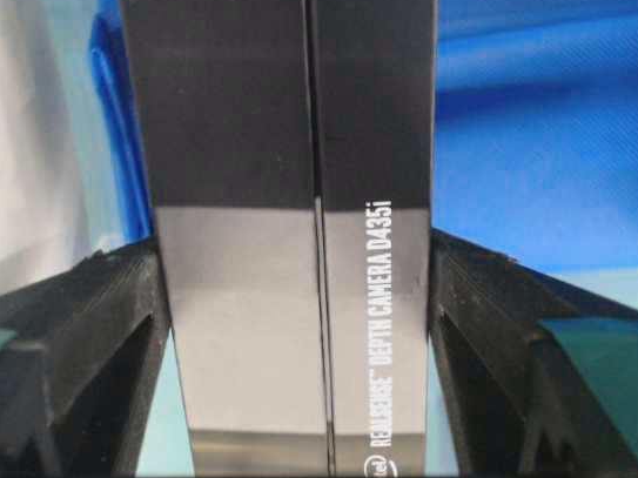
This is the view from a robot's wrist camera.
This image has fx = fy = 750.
The distance between the camera and the blue cloth located at (x=557, y=121) comes out to nine inches.
The distance from the camera to the black box located at (x=276, y=121) is five inches.
The actual distance between the blue cloth located at (x=557, y=121) and the black box located at (x=276, y=121) is close to five inches.
Of the two, point (x=403, y=331) and point (x=525, y=94), the farther is point (x=525, y=94).
Seen from the camera, point (x=358, y=358) lies at a depth of six inches.
From the viewpoint of this photo, point (x=579, y=159) is ten inches away.
From the viewpoint of this photo, point (x=539, y=105) is nine inches away.
